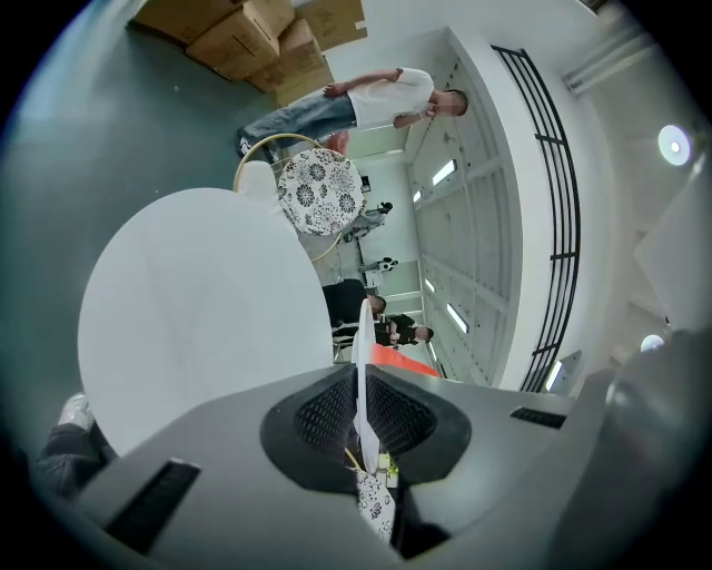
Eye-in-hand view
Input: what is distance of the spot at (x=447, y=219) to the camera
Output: Looking through the camera, the spot at (x=447, y=219) is about 3.58 m away.
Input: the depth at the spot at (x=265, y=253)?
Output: Relative to the camera, the spot at (x=265, y=253) sits at a depth of 0.28 m.
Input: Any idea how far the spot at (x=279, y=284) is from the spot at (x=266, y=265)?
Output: The Euclidean distance from the spot at (x=279, y=284) to the spot at (x=266, y=265) measures 0.05 m.
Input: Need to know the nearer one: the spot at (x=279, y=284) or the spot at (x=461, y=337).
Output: Of the spot at (x=461, y=337) and the spot at (x=279, y=284), the one nearer the lens is the spot at (x=279, y=284).
